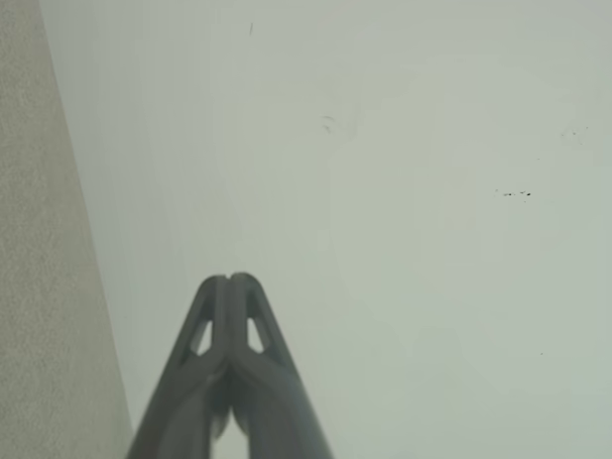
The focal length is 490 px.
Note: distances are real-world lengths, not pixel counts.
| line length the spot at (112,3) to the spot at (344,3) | 23.6 centimeters |
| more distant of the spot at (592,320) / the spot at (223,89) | the spot at (592,320) |
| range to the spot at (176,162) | 56.3 centimeters |
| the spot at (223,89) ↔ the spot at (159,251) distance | 21.9 centimeters |
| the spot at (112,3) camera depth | 48.8 centimeters |
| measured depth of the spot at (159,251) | 60.8 centimeters |
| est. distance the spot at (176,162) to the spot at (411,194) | 28.0 centimeters |
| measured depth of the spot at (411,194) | 59.7 centimeters |
